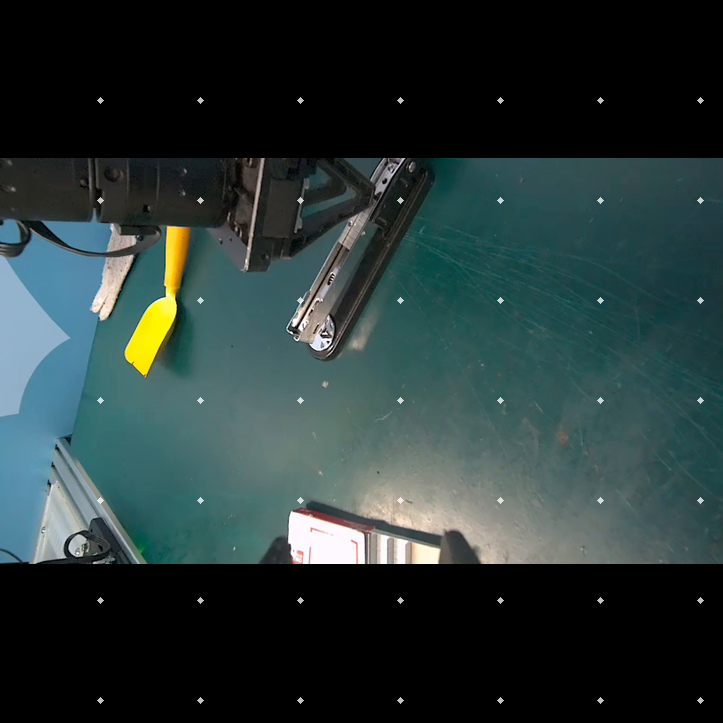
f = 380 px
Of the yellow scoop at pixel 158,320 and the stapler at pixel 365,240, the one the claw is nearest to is the stapler.
